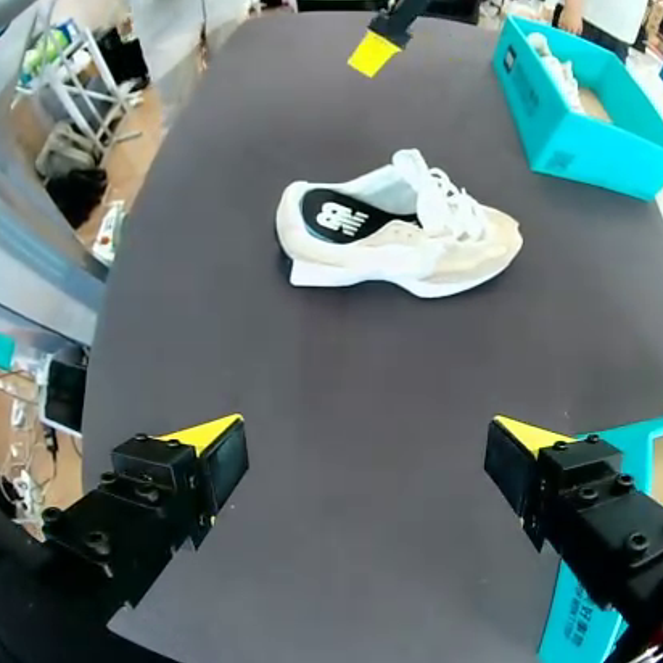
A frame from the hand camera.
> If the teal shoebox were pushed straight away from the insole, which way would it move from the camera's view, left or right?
right
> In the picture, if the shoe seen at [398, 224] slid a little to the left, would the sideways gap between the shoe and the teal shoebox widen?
yes
